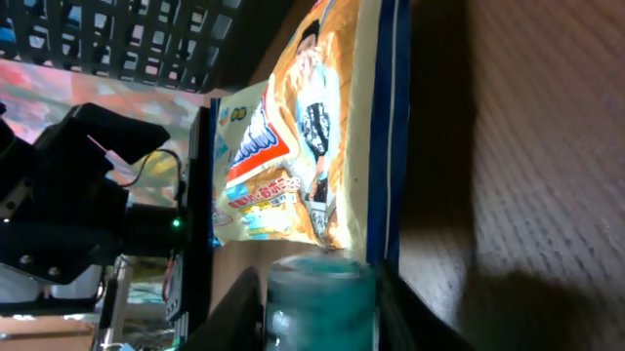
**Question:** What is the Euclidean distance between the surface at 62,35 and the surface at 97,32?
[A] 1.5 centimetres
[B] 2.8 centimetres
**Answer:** [B] 2.8 centimetres

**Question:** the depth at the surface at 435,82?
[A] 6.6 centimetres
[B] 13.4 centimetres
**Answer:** [B] 13.4 centimetres

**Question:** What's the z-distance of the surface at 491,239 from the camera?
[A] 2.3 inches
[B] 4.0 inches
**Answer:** [B] 4.0 inches

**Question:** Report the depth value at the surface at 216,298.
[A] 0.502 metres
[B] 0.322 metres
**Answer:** [B] 0.322 metres

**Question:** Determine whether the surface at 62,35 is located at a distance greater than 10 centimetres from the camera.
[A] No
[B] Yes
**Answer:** [B] Yes

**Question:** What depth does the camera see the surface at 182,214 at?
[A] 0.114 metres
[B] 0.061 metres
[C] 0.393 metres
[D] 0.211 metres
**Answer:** [C] 0.393 metres

